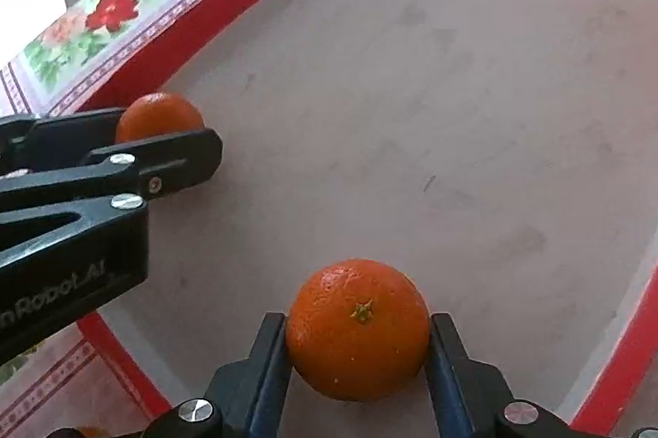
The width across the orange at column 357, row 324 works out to 3.4 centimeters.
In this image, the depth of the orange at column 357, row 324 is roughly 9.8 centimeters.
